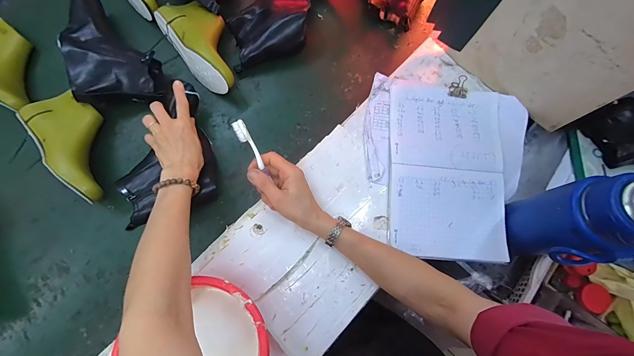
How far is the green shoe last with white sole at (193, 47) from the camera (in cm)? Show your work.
Endpoints: (164, 5), (227, 93)
True size ≈ 21.3 cm
Size in the image = √((227 - 164)² + (93 - 5)²) = 108 px
Focal length ≈ 280 px
Distance from the camera = focal length × true size / size in the image = 280 × 21.3 / 108 = 55.2 cm
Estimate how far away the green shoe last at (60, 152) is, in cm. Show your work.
Endpoints: (45, 99), (100, 198)
True size ≈ 20.3 cm
Size in the image = √((100 - 45)² + (198 - 99)²) = 113 px
Distance from the camera = focal length × true size / size in the image = 280 × 20.3 / 113 = 50.3 cm
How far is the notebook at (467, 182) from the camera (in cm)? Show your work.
Endpoints: (440, 86), (440, 259)
True size ≈ 30.7 cm
Size in the image = 259 - 86 = 173 px
Distance from the camera = focal length × true size / size in the image = 280 × 30.7 / 173 = 49.7 cm
